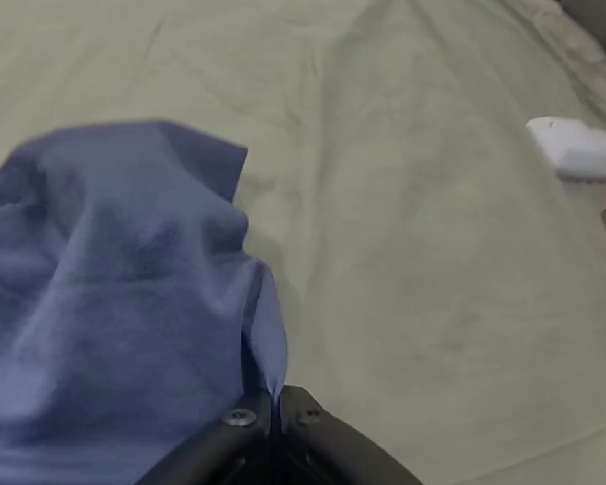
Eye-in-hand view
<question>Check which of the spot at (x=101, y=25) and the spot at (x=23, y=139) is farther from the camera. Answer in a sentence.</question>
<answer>Depth comparison of the spot at (x=101, y=25) and the spot at (x=23, y=139): the farther is the spot at (x=101, y=25).</answer>
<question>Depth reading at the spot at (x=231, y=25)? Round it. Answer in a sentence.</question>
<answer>The spot at (x=231, y=25) sits 24 cm from the camera.</answer>
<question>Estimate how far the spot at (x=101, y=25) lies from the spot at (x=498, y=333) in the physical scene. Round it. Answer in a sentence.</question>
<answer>The straight-line distance between the spot at (x=498, y=333) and the spot at (x=101, y=25) is 33 cm.</answer>
